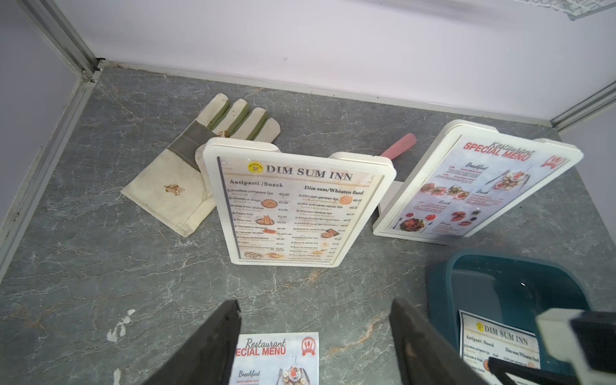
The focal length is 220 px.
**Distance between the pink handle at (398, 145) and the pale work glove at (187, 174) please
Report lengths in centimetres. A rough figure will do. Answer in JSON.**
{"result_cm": 41}

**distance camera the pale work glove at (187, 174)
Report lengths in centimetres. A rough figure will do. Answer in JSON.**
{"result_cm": 37}

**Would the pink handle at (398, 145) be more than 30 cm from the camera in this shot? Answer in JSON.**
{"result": true}

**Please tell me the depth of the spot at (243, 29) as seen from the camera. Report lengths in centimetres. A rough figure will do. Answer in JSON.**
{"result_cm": 41}

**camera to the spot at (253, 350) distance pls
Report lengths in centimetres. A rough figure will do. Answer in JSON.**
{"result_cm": 30}

